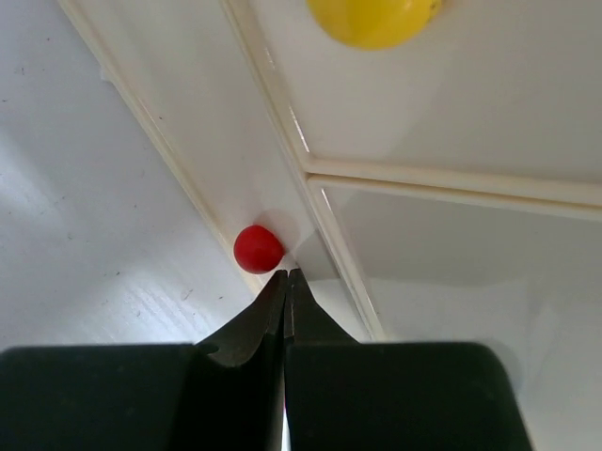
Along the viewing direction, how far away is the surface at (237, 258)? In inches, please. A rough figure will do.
Roughly 6in.
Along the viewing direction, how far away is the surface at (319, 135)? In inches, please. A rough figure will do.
Roughly 3in.
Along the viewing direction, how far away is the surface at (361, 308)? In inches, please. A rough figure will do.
Roughly 5in.
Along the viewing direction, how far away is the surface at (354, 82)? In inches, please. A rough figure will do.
Roughly 3in.
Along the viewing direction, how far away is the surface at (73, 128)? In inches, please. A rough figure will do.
Roughly 5in.
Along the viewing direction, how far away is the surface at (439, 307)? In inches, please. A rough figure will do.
Roughly 4in.
